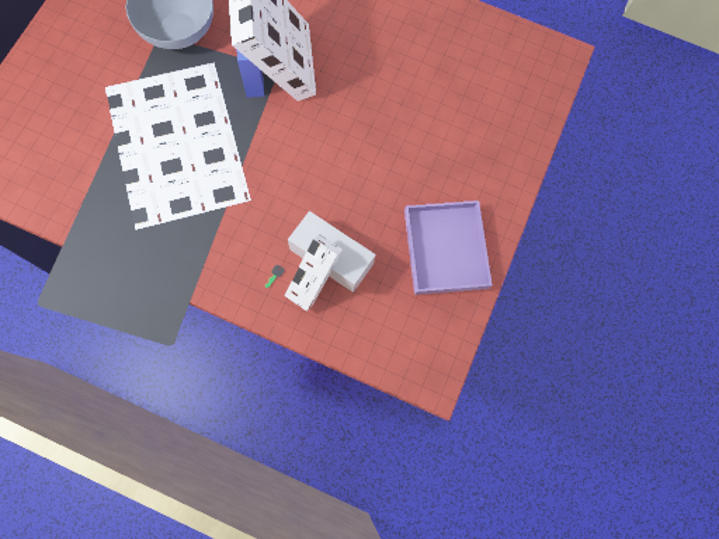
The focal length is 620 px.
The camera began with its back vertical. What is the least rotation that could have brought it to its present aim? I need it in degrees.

74 deg.

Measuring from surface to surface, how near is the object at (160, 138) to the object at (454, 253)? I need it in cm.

28 cm.

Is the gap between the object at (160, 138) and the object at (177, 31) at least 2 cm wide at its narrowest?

Yes.

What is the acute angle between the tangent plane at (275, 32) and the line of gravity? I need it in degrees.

27 deg.

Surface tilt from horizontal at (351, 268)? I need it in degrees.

0 deg.

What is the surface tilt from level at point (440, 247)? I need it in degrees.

0 deg.

